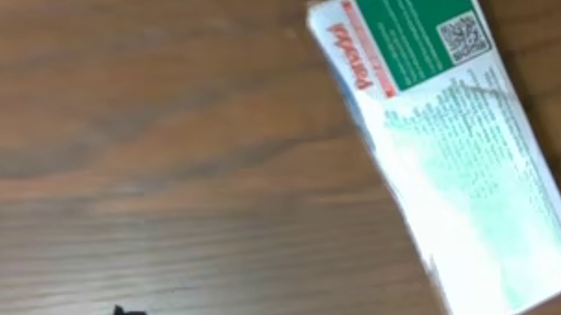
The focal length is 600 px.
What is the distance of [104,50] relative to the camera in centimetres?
21.9

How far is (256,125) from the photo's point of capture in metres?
0.217

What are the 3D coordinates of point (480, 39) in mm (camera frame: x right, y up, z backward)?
(64, 37, -183)

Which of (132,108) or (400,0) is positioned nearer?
(400,0)

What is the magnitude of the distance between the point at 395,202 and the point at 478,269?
4.0 centimetres

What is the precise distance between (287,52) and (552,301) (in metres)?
0.135

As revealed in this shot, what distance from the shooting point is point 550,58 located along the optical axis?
0.207 meters

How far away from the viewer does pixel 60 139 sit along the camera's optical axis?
0.729 feet

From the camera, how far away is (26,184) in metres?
0.224

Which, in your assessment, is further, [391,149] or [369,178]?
[369,178]

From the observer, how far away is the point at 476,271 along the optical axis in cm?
19.1

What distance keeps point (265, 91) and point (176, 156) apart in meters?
0.039

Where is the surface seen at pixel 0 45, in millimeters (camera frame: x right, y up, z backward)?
(-94, 38, -221)

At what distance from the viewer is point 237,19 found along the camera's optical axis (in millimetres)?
215

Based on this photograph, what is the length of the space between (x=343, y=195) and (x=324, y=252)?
0.022 m

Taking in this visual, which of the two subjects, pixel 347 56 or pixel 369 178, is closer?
pixel 347 56

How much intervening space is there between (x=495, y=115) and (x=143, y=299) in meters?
0.138

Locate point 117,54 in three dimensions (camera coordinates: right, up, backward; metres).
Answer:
(-0.055, 0.036, -0.218)

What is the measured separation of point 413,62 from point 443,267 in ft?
0.221

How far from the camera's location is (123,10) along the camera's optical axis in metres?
0.217

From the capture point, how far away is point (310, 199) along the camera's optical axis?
218 millimetres
